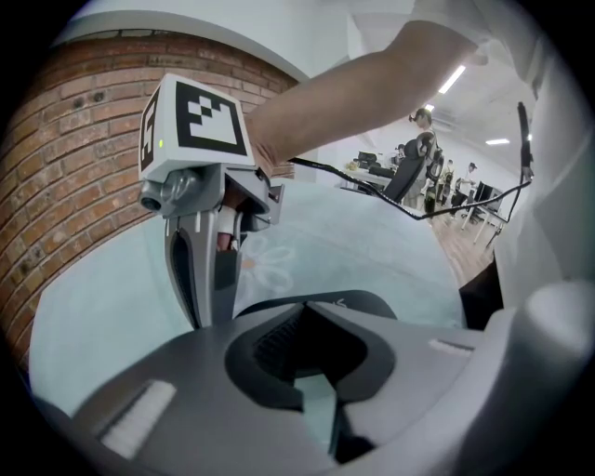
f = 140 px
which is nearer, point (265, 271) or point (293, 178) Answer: point (265, 271)
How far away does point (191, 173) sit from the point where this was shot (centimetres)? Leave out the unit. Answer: 8.5
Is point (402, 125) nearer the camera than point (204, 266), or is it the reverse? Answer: point (204, 266)
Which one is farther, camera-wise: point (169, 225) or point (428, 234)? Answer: point (428, 234)
